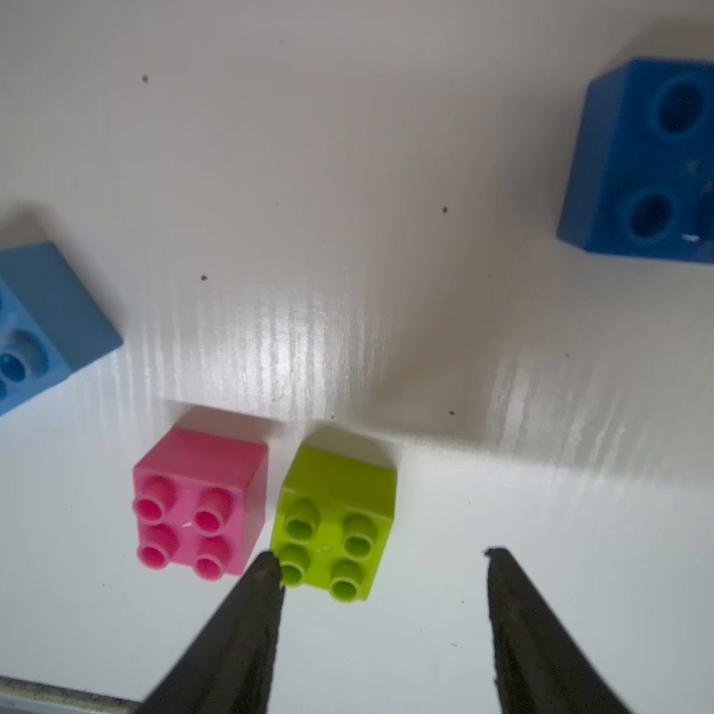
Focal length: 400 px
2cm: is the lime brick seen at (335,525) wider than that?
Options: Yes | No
Yes

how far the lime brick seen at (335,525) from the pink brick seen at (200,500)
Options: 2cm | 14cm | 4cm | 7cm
4cm

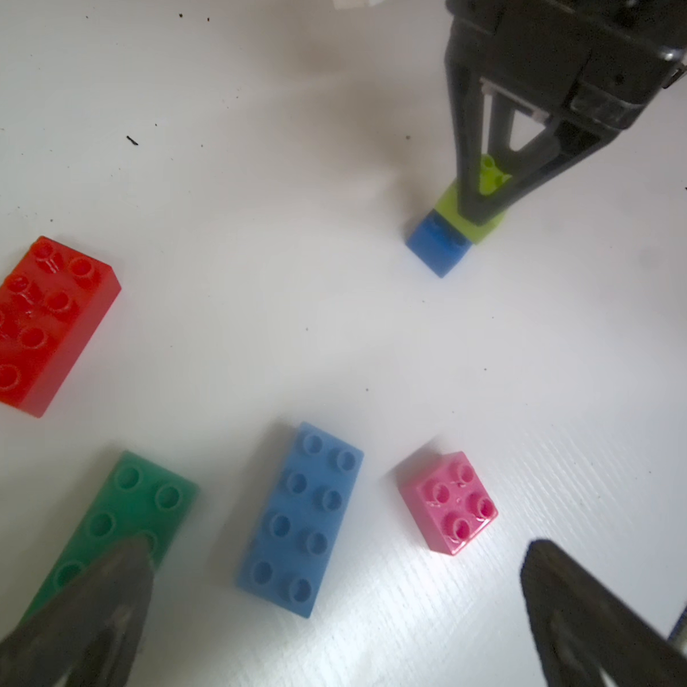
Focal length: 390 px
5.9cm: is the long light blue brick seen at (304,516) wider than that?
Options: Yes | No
No

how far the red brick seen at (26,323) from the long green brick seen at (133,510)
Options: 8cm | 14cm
8cm

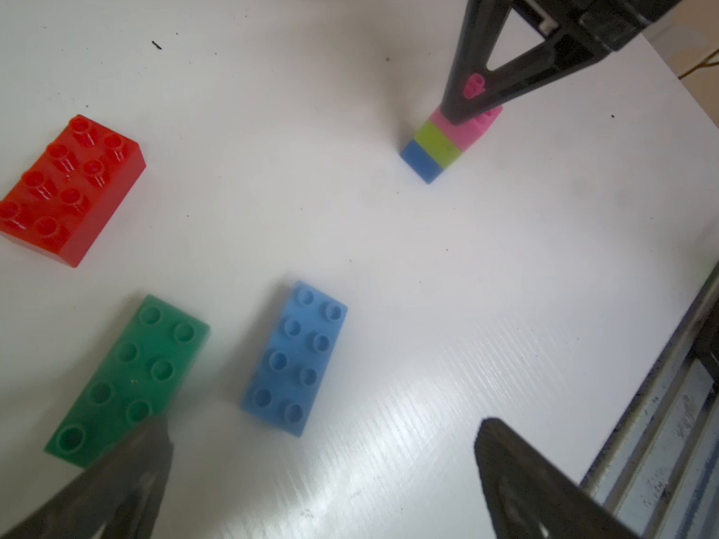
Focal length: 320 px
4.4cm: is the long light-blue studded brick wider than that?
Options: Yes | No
No

